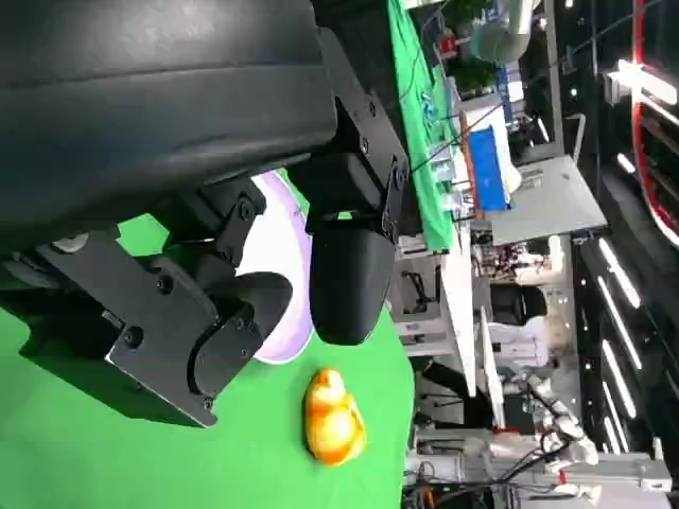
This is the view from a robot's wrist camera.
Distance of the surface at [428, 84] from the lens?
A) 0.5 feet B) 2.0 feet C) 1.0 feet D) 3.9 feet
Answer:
D)
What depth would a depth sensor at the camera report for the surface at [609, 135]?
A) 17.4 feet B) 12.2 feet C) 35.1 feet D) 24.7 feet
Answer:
A)
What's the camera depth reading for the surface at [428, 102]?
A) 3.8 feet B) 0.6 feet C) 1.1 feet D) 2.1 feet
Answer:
A)
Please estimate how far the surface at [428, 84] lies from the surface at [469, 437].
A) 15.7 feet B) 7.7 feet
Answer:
B)
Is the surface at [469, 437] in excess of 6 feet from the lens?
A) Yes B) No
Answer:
A)
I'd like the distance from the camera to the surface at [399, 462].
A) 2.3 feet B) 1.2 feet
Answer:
A)
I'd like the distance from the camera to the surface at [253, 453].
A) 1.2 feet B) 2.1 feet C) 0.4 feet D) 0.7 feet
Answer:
A)
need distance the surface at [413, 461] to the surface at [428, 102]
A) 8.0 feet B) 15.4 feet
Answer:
A)
